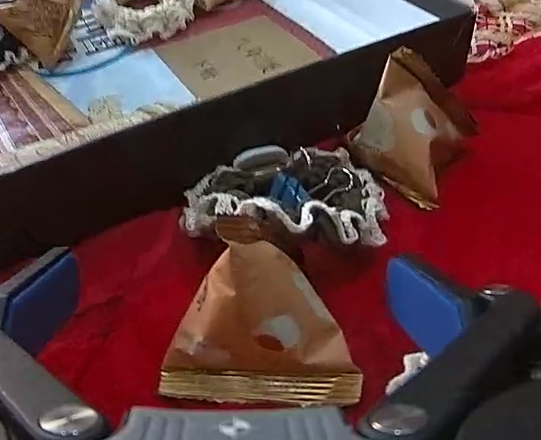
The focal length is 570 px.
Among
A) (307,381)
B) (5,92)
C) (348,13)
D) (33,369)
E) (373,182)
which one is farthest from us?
(348,13)

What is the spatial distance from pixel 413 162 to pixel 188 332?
10.8cm

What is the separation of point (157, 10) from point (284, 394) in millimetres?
228

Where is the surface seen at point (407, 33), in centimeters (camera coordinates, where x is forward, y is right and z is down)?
(23.7, 6.2, -8.1)

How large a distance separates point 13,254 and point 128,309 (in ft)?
0.16

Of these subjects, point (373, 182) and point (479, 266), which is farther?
point (373, 182)

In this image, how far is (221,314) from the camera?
0.15m

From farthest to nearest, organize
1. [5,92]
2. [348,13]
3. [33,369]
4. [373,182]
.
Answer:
[348,13], [5,92], [373,182], [33,369]

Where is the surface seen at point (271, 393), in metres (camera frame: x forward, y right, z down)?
(0.157, 0.001, 0.050)

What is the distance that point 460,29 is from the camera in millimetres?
256

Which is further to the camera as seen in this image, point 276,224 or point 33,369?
point 276,224

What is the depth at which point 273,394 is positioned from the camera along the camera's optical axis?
0.16 meters

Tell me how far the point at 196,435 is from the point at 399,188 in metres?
0.17

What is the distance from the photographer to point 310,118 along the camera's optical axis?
0.23 meters

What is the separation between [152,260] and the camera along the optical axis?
0.661ft

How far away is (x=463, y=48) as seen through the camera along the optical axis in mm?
267

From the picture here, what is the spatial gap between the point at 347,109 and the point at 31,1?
0.574 ft

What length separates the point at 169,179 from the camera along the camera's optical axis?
8.37 inches

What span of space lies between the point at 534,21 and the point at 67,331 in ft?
1.11

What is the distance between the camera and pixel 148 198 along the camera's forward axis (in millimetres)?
213

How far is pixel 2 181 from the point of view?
0.17 meters

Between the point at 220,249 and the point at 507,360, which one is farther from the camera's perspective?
the point at 220,249

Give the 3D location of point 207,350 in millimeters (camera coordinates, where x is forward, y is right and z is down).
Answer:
(156, -17, 37)
